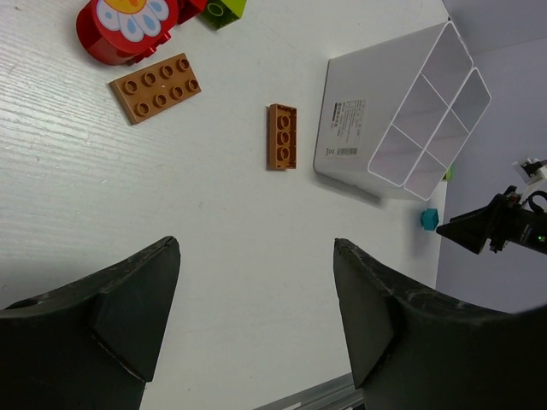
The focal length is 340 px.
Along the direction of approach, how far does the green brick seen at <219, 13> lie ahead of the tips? Approx. 0.209 m
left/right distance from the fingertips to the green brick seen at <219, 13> Left: 0.035 m
